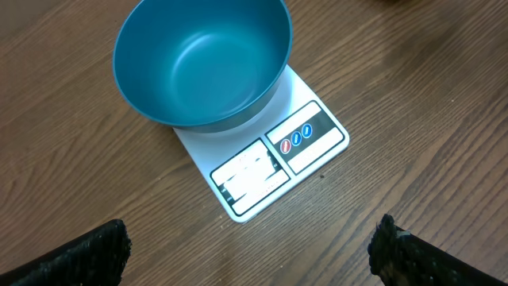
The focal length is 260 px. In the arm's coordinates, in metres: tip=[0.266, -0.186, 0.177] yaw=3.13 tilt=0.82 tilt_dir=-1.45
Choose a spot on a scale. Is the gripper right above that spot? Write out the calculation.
Scale: at (256, 158)
Going straight down, the gripper lands at: (277, 237)
Error right in the image ≈ -0.019 m
Error up in the image ≈ 0.079 m
Image right, in the arm's axes = (cos(yaw), sin(yaw)) = (cos(3.13), sin(3.13)) = (-1.000, 0.012)
Image up, in the arm's axes = (-sin(yaw), cos(yaw)) = (-0.012, -1.000)
Move = error right × image right + error up × image up = -0.019 × (-1.000, 0.012) + 0.079 × (-0.012, -1.000) = (0.018, -0.079) m
New position = tip + move = (0.266, -0.186) + (0.018, -0.079) = (0.284, -0.265) m
Length of the move = √(0.018² + (-0.079)²) = 0.081 m
Lined up (within 0.02 m)? 0.081 ≥ 0.02, so no
